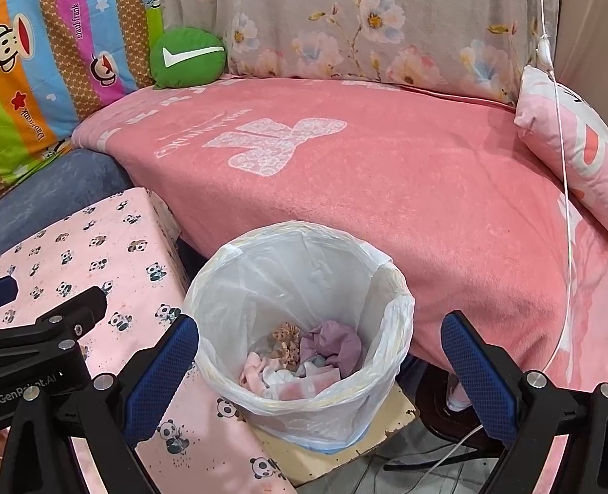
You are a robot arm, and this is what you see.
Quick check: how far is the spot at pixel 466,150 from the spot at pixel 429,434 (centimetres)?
87.8 cm or so.
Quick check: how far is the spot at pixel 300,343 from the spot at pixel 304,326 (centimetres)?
3.2 cm or so.
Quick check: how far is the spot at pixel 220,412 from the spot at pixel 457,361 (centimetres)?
22.6 cm or so.
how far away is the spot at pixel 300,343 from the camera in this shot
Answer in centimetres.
Roughly 50.5 cm.
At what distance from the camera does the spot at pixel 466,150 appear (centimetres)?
About 48.7 cm.
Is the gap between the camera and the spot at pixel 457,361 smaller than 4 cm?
Nope.
